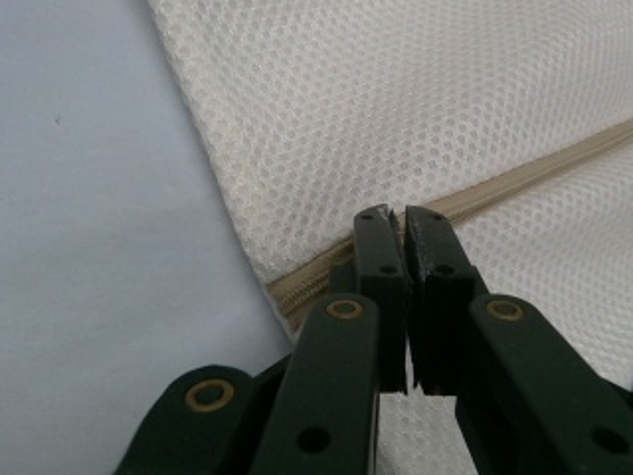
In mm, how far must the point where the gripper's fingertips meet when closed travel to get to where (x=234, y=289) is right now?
46

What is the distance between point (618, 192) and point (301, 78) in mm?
136

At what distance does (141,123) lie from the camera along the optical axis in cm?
12.3

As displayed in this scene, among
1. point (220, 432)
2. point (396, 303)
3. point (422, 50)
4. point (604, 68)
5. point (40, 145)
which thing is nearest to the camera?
point (220, 432)

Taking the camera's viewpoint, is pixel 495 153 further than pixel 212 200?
Yes

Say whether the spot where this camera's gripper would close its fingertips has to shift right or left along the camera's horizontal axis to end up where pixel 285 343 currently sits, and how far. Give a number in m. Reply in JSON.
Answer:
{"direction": "left", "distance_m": 0.027}

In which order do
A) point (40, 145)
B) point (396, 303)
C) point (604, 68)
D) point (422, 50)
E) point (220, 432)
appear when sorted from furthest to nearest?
point (604, 68) → point (422, 50) → point (40, 145) → point (396, 303) → point (220, 432)

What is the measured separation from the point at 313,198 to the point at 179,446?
77 mm

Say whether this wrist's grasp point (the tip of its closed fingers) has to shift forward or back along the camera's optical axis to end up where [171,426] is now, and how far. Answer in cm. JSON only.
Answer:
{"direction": "back", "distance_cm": 5.5}

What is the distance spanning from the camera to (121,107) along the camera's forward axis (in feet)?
0.401

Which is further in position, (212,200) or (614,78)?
(614,78)

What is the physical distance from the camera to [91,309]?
0.365 ft

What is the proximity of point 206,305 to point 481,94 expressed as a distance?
0.119 meters

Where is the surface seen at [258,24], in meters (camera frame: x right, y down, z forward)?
(-0.016, -0.060, 0.124)

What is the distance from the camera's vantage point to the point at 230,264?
12.2 cm

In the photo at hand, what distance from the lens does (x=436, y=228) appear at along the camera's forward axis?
96 millimetres

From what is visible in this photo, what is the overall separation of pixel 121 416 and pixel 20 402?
0.070ft

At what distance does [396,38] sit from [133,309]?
0.119m

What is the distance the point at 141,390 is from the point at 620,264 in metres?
0.183

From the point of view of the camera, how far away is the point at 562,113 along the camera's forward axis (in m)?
0.168

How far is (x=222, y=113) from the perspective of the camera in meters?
0.115

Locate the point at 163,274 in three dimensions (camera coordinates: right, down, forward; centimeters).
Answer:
(-4.0, 1.0, 11.8)

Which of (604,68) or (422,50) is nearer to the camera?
(422,50)

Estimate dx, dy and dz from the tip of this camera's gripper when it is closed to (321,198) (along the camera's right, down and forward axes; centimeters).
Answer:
(-1.8, -1.3, 1.0)

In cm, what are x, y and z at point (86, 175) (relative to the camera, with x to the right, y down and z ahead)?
(-5.9, -1.6, 11.6)

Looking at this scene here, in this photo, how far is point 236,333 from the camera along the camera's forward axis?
12.0cm

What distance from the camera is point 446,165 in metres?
0.138
